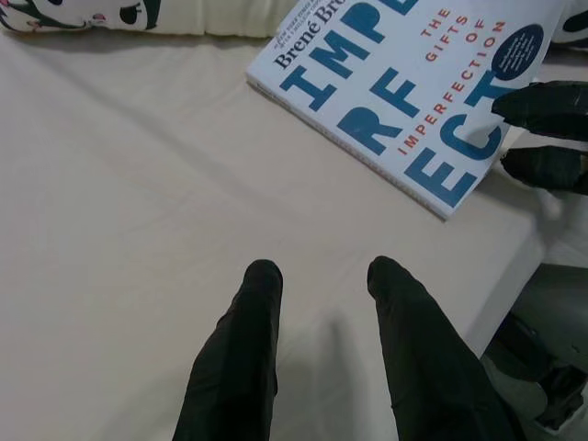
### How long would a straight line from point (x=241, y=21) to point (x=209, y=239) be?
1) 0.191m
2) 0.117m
1)

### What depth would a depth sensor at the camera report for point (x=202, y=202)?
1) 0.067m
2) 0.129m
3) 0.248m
3)

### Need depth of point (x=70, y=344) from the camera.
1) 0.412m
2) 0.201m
2)

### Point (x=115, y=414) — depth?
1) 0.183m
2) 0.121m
1)

